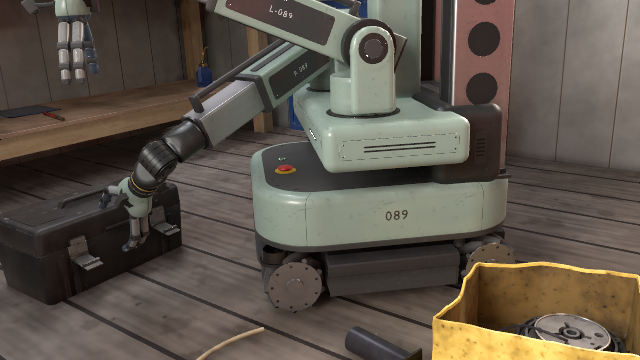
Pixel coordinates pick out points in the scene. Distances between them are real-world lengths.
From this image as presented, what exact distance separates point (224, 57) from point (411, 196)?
220.8cm

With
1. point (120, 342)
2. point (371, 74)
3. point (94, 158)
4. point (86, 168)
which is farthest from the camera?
point (94, 158)

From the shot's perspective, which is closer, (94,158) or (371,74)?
(371,74)

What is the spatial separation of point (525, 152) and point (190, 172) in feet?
4.34

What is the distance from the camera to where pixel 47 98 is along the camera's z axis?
2539 mm

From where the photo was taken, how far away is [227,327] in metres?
1.15

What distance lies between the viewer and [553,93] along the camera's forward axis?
212.2 cm

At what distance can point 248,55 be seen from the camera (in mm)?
2999

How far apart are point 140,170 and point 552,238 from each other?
41.56 inches

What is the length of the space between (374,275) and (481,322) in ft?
0.75

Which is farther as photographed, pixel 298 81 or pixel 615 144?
pixel 615 144

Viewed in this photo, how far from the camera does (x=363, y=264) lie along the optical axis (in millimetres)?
1164

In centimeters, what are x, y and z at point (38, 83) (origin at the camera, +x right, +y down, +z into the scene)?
(-123.5, -42.3, 249.7)

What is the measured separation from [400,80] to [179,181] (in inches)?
44.57

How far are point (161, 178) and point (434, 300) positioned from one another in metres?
0.63

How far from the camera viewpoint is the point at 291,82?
129.7cm

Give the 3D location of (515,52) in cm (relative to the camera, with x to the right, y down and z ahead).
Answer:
(74.4, -48.5, 216.6)

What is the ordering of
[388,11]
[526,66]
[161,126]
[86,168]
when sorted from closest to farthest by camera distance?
[388,11] < [526,66] < [86,168] < [161,126]

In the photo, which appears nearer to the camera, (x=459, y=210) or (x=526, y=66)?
(x=459, y=210)

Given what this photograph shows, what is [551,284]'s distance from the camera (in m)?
1.08

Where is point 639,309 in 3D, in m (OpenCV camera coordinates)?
(0.531, 0.215, 0.947)

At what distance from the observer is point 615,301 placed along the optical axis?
3.415 feet

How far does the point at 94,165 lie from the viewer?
2.40 metres
